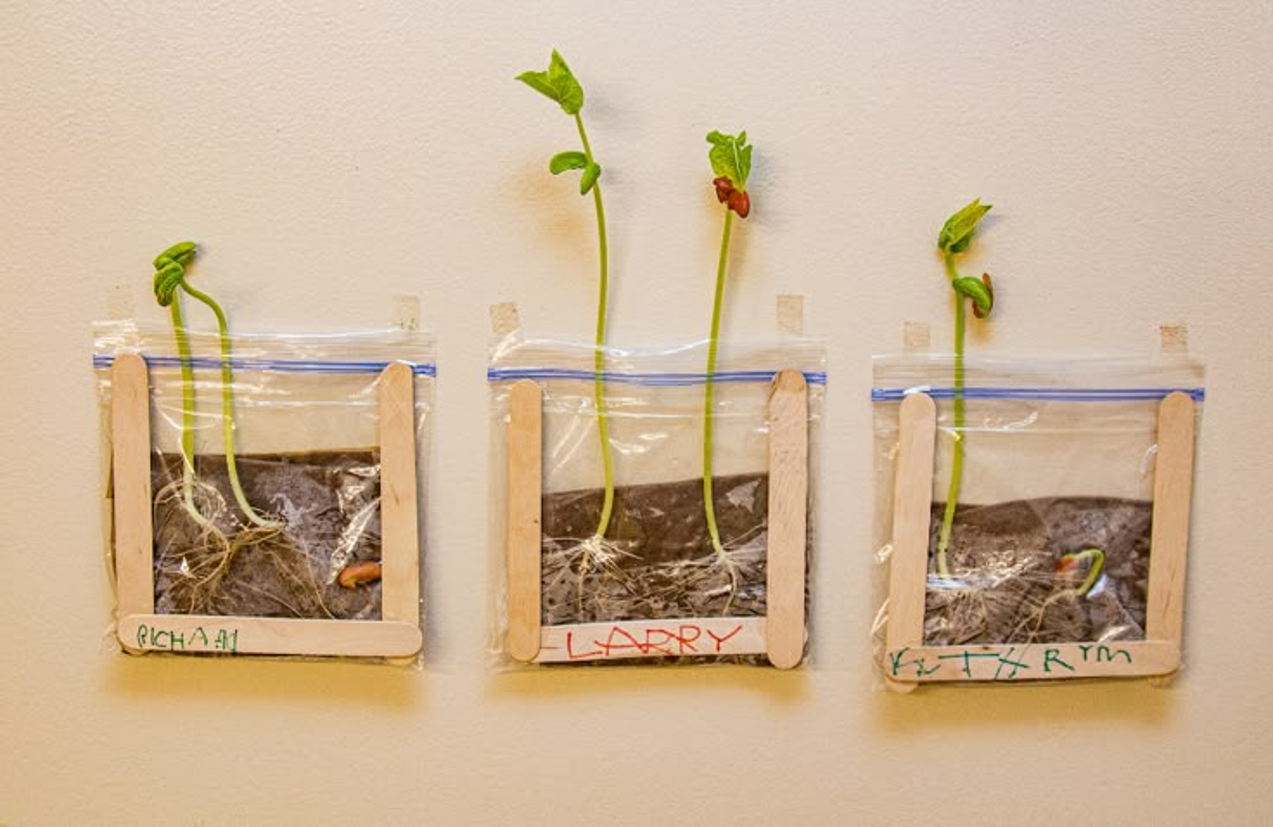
The distance from the camera to the ziplock seal located at (274, 364) comes out to 60 centimetres.
The width across the popsicle stick located at (268, 635) works out to 2 centimetres.
The true width of the plastic ziplock bag located at (270, 492) is 20 centimetres.
For the vertical popsicle stick located at (910, 525), the width is 2 centimetres.
End to end, the ziplock seal located at (274, 364) spans about 17 centimetres.
In real life, the bean seedling located at (590, 179) is about 24 centimetres long.
